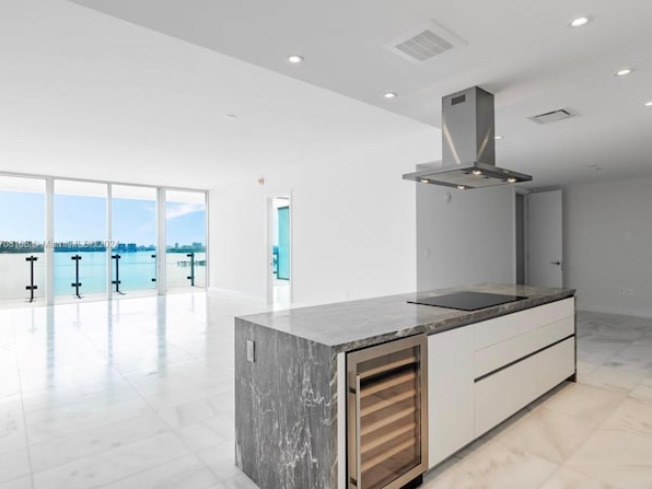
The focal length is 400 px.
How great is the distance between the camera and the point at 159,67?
3.22m

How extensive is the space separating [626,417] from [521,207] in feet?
20.2

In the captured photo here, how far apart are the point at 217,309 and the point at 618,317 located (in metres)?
7.02

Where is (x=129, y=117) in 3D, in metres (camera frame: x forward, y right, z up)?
(4.48, -2.20, 1.42)

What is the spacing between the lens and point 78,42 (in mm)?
2809

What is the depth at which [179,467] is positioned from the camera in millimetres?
2226

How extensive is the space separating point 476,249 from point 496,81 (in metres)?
4.01

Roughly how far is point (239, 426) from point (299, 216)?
527 cm

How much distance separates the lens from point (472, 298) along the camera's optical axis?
2920 mm

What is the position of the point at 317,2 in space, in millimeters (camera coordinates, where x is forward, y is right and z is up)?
(1871, -38, 1137)

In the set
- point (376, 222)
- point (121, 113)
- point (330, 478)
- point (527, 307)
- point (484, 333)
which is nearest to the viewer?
point (330, 478)

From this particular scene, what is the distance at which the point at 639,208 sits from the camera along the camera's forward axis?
6.81 meters

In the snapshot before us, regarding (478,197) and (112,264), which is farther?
(112,264)

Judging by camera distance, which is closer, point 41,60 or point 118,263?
point 41,60

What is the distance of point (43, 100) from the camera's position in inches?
156

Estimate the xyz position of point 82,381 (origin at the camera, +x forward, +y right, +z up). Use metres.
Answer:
(3.58, -2.18, -1.23)

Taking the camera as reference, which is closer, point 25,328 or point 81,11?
point 81,11

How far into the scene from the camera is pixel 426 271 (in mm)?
5306

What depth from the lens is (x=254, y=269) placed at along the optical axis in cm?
867

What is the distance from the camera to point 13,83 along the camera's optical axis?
11.6 ft

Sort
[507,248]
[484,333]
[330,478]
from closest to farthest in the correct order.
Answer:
[330,478], [484,333], [507,248]

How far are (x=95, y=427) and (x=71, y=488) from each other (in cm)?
72

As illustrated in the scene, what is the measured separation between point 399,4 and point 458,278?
469 cm
